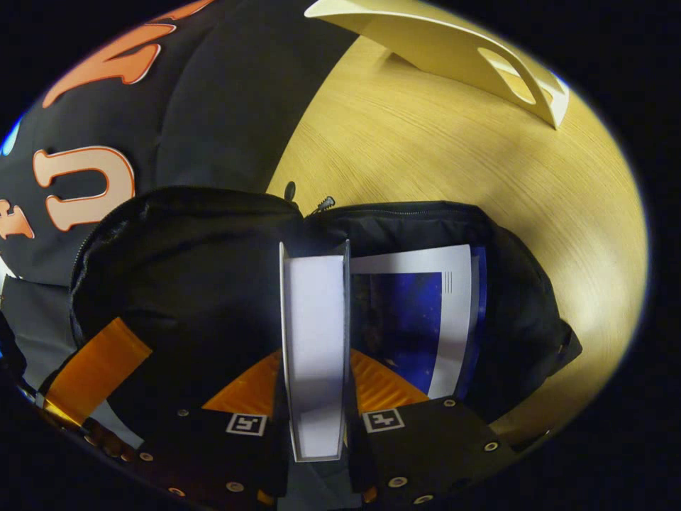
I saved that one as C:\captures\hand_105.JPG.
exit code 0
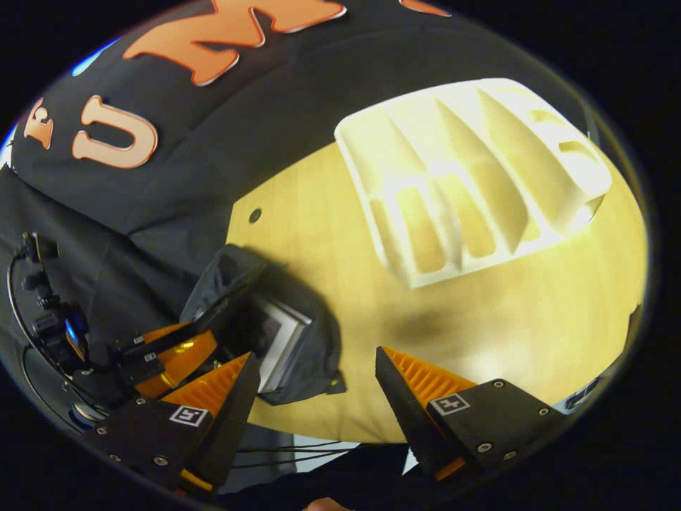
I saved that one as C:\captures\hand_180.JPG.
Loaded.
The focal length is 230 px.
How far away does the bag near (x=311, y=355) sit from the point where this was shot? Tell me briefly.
Estimated at 32.7cm.

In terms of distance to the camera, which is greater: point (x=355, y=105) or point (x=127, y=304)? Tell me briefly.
Point (x=127, y=304) is further away.

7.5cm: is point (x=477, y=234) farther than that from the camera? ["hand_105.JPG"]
Yes

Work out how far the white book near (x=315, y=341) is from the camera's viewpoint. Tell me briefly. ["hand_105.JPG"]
The camera is 10.6cm from the white book near (x=315, y=341).

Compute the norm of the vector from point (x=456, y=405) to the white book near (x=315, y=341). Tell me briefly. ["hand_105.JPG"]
approx 7.7cm

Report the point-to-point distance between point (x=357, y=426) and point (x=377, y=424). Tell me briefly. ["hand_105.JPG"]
Straight line: 0.7cm.

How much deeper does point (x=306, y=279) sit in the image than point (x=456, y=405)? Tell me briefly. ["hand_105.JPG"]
I'd say 4.9cm.

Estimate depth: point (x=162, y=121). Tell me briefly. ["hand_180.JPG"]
About 30.8cm.

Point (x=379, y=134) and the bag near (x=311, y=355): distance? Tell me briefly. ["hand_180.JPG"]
Best guess: 39.3cm.

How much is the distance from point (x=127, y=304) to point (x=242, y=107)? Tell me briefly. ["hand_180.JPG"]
About 77.0cm.

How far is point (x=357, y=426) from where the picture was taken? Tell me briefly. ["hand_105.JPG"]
Estimated at 5.7cm.

